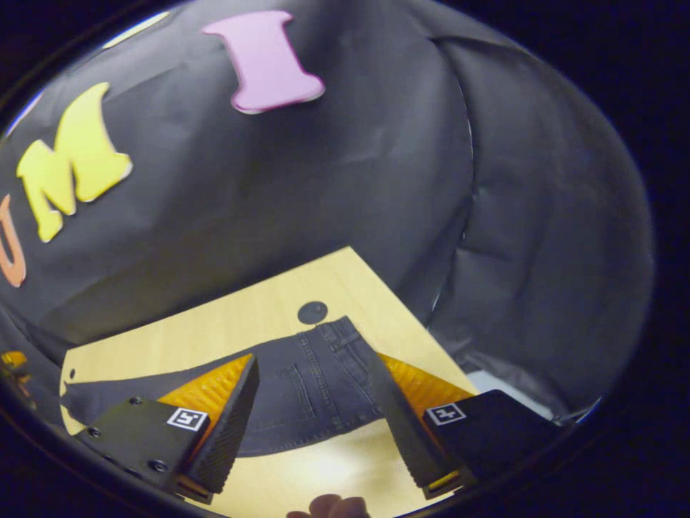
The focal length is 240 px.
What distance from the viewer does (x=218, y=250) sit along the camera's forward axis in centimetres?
39.3

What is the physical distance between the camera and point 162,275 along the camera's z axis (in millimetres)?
355

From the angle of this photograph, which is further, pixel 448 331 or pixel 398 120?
pixel 448 331

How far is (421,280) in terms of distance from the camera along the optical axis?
726 mm

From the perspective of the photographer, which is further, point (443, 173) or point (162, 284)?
point (443, 173)

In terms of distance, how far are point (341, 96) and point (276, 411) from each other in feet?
1.907

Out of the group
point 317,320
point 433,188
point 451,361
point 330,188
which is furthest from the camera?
point 433,188

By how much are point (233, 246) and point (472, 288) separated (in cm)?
78.2

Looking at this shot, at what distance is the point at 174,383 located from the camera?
26.0 centimetres

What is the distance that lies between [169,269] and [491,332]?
1.097 m

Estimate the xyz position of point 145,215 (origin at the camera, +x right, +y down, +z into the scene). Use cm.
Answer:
(-33.4, -9.0, 27.7)

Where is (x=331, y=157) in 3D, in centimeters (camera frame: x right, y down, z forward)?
(-1.9, -21.6, 39.7)

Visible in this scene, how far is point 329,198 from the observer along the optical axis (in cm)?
44.4

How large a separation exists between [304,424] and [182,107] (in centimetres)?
55.1

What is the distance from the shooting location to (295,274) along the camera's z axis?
1.555 ft

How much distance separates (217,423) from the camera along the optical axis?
57mm

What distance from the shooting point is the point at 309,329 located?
1.143 feet

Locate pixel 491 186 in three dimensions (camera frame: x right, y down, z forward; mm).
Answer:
(420, -226, 520)

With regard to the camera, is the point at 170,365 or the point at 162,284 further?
the point at 162,284

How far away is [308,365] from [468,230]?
0.642m

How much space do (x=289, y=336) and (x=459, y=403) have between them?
0.297 metres

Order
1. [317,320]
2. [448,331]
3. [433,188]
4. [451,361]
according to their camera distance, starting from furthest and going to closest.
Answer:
[448,331]
[433,188]
[317,320]
[451,361]

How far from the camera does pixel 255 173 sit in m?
0.347
